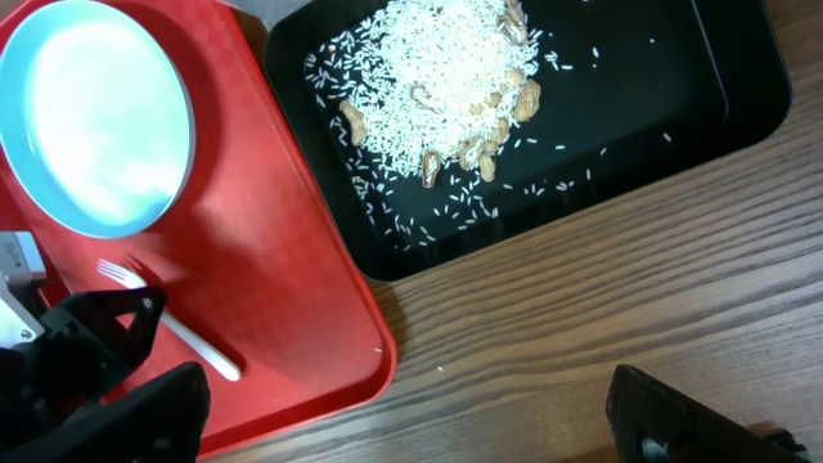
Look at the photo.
**My hand camera: how far up or down to the black tray at (x=692, y=85) from my aim?**
Up: 46 millimeters

**Sideways, where's the black tray at (x=692, y=85) compared to the fingertips?**
Right: 179 millimeters

**Would a move to the left bring the gripper in line with the white fork at (x=109, y=270)?**
Yep

**How far does the hand need to go straight ahead to be even with the white fork at (x=109, y=270)?**
256 millimeters

**How far past the fingertips, in the pointing direction, is the black tray at (x=692, y=85)?**
205 millimeters

